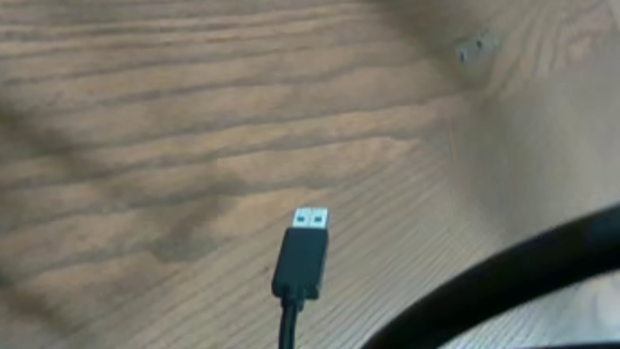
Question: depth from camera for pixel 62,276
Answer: 17.0 centimetres

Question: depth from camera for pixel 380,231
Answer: 30.9 centimetres

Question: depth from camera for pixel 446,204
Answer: 37.1 centimetres

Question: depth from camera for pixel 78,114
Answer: 19.0 centimetres

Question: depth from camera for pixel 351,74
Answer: 32.9 centimetres

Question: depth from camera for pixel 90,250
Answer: 18.0 centimetres

